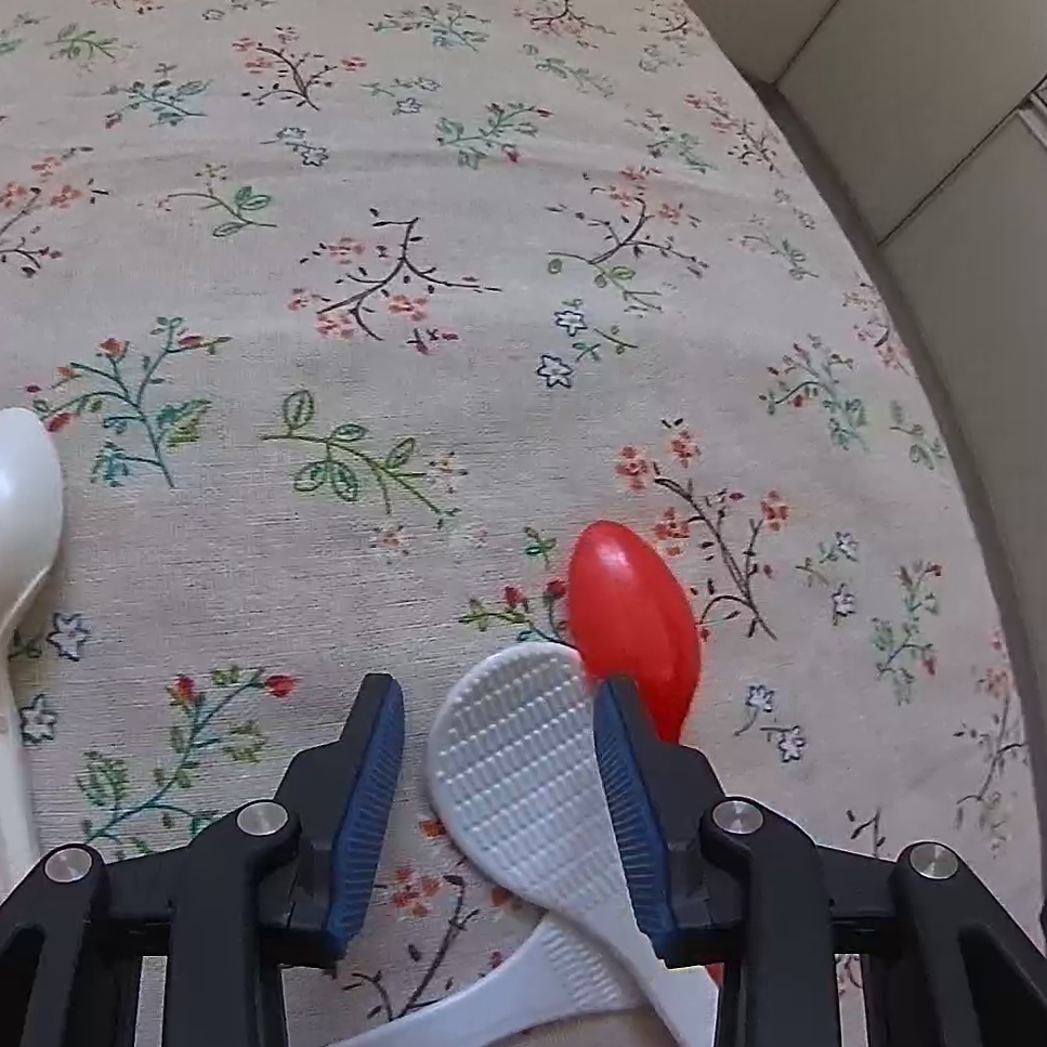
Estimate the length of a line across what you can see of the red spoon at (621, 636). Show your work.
Physical size ≈ 2.5 cm
Opposite edges: (580, 651), (691, 612)
Size in the image = √((691 - 580)² + (651 - 612)²) = 118 px
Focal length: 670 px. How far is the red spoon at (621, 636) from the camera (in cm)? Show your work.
Depth = focal length × physical size / size in the image = 670 × 2.5 / 118 = 14.2 cm
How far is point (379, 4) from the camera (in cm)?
22.1
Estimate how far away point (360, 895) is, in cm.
7.5
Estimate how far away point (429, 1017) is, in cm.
10.3
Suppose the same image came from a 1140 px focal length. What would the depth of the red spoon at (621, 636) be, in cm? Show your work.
Depth = focal length × physical size / size in the image = 1140 × 2.5 / 118 = 24.2 cm
